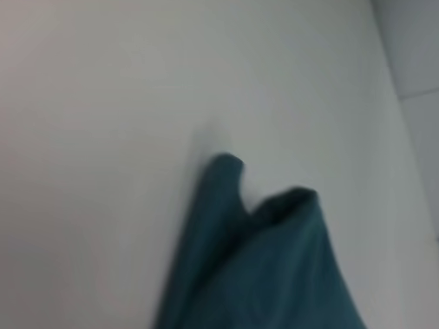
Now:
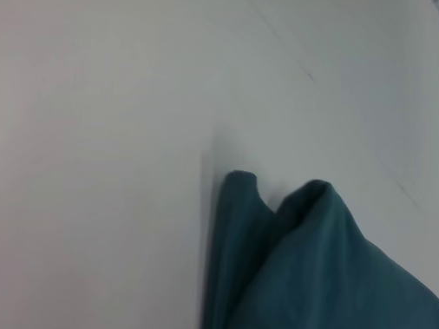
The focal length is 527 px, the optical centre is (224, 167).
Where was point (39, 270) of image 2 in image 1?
[21, 164]
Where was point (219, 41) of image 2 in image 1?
[229, 37]
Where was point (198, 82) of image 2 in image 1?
[204, 62]
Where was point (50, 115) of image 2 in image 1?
[69, 20]
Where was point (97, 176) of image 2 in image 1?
[98, 101]
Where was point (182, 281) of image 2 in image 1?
[152, 242]
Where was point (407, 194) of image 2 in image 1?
[353, 253]
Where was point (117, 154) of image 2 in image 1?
[120, 89]
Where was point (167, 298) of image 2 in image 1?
[134, 251]
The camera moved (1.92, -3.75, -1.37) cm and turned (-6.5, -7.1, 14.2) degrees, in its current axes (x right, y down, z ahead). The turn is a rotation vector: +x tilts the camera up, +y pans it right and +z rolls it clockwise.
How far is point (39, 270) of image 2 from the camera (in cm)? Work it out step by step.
Same point in image 1: (21, 164)
Lens distortion: small
Without the rotation = (21, 164) rotated by (6.5, 7.1, -14.2) degrees = (90, 146)
Parallax in y = 146 - 270 = -124 px
Pixels from centre = 146 - 167 = -21 px
Depth = (focal length * move down - pixels from centre * move ahead) / parallax = (527 * (-3.75) - (-21) * (-1.37)) / (-124) = (-1976.25 - 28.77) / (-124) = -2005.02 / (-124) = 16.2 cm
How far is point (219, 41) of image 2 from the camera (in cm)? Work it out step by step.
Same point in image 1: (229, 37)
Lens distortion: small
Without the rotation = (229, 37) rotated by (6.5, 7.1, -14.2) degrees = (254, -34)
Parallax in y = -34 - 41 = -75 px
Pixels from centre = -34 - 167 = -201 px
Depth = (focal length * move down - pixels from centre * move ahead) / parallax = (527 * (-3.75) - (-201) * (-1.37)) / (-75) = (-1976.25 - 275.37) / (-75) = -2251.62 / (-75) = 30.0 cm
